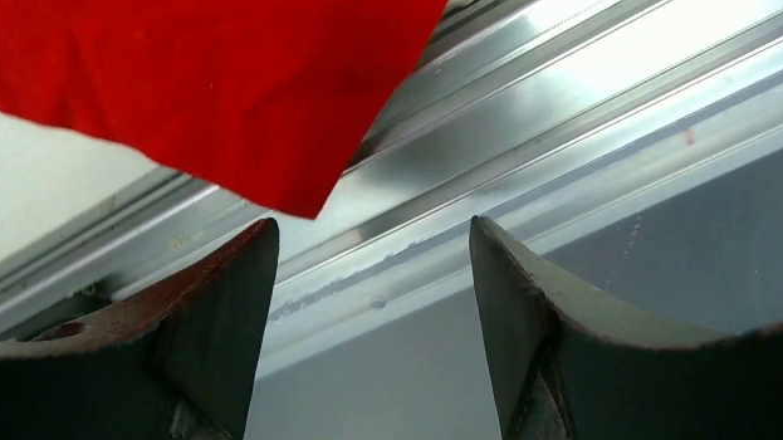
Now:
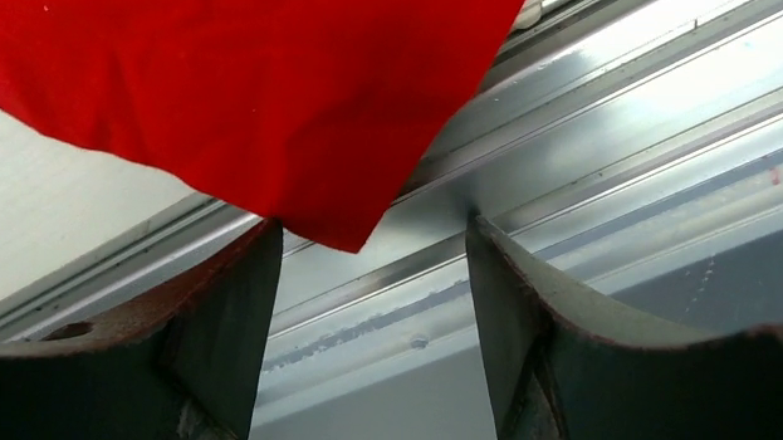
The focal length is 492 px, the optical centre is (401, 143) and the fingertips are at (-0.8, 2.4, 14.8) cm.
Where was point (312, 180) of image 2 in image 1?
[269, 150]
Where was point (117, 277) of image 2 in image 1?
[83, 253]
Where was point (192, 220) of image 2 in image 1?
[159, 195]
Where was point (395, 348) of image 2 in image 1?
[356, 310]
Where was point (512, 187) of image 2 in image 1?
[459, 153]
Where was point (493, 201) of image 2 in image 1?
[442, 167]
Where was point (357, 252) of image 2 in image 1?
[314, 218]
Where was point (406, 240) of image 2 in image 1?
[360, 206]
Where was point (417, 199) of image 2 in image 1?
[369, 167]
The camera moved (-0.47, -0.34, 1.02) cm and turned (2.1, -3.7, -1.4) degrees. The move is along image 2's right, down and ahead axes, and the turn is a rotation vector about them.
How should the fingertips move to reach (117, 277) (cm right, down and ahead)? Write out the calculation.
Same point in image 1: (83, 253)
Lens distortion: small
Without the rotation = (83, 253) rotated by (-2.1, 3.7, 1.4) degrees = (121, 260)
Shift in y = 260 - 277 = -17 px
Pixels from centre = 260 - 143 = 117 px
Depth = (focal length * move down - pixels from centre * move ahead) / shift = (492 * (-0.34) - 117 * 1.02) / (-17) = (-167.28 - 119.34) / (-17) = -286.62 / (-17) = 16.9 cm
Right of the camera = (x - centre x) * depth / focal length = (117 - 401) * 16.9 / 492 = -9.8 cm
Down from the camera = (y - centre y) * depth / focal length = (277 - 143) * 16.9 / 492 = 4.6 cm
Offset = (right, down, depth) - fingertips = (-9.8, 4.6, 16.9) - (-0.8, 2.4, 14.8) = (-9.0, 2.2, 2.1) cm
Is that point where the fingertips would close? no
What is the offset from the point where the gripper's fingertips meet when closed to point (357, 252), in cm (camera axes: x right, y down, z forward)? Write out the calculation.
Same point in image 1: (314, 218)
Lens distortion: small
Without the rotation = (314, 218) rotated by (-2.1, 3.7, 1.4) degrees = (344, 234)
Shift in y = 234 - 252 = -18 px
Pixels from centre = 234 - 143 = 91 px
Depth = (focal length * move down - pixels from centre * move ahead) / shift = (492 * (-0.34) - 91 * 1.02) / (-18) = (-167.28 - 92.82) / (-18) = -260.1 / (-18) = 14.5 cm
Right of the camera = (x - centre x) * depth / focal length = (357 - 401) * 14.5 / 492 = -1.3 cm
Down from the camera = (y - centre y) * depth / focal length = (252 - 143) * 14.5 / 492 = 3.2 cm
Offset = (right, down, depth) - fingertips = (-1.3, 3.2, 14.5) - (-0.8, 2.4, 14.8) = (-0.5, 0.8, -0.3) cm
Is that point where the fingertips would close? yes
